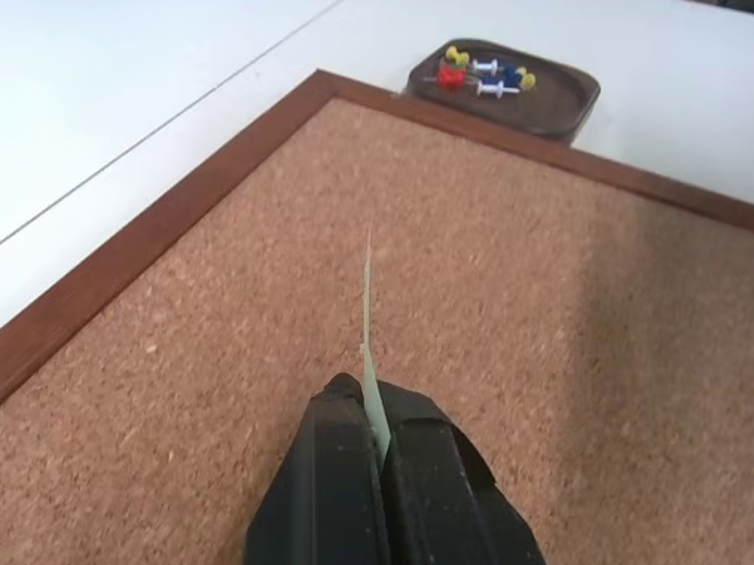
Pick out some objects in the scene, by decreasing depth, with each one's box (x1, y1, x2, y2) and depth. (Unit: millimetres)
- push pin: [445, 45, 470, 67], 316 mm
- dark brown tray: [407, 39, 601, 143], 303 mm
- push pin: [436, 65, 465, 91], 300 mm
- push pin: [477, 80, 521, 98], 297 mm

